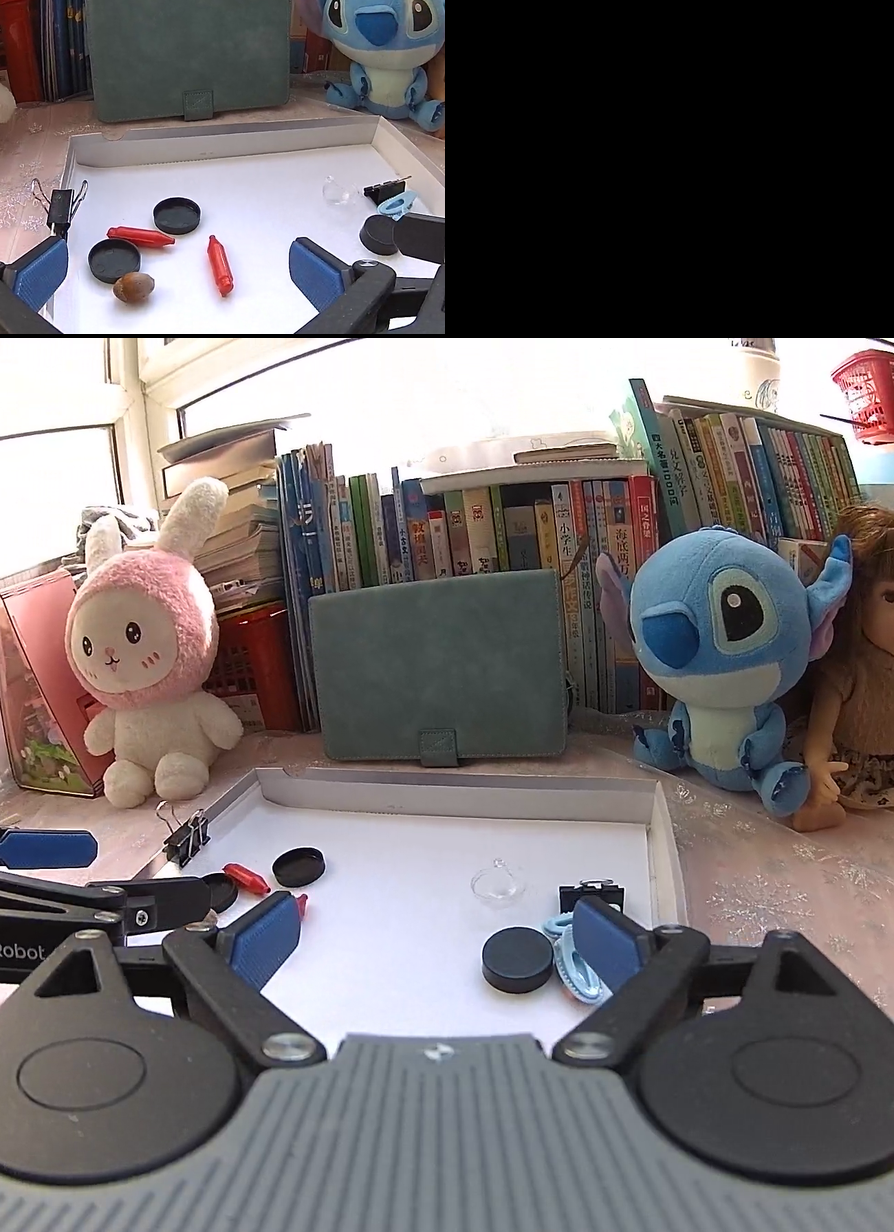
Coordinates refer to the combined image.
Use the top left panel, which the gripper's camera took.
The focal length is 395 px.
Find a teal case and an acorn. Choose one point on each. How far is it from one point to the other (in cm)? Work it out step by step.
Teal case: at (186, 46), depth ≈ 39.2 cm
Acorn: at (134, 287), depth ≈ 21.4 cm
Offset in the image plane ≈ 18.6 cm
Depth offset = 39.2 - 21.4 = 17.8 cm
Straight-line distance = √(offset in the image plane² + depth offset²) = √(18.6² + 17.8²) = 25.7 cm
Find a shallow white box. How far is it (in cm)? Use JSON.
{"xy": [237, 130], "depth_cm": 34.4}
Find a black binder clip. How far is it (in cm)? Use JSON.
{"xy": [62, 207], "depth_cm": 24.5}
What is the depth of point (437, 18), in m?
0.338
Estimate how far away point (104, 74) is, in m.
0.387
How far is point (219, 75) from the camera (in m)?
0.409
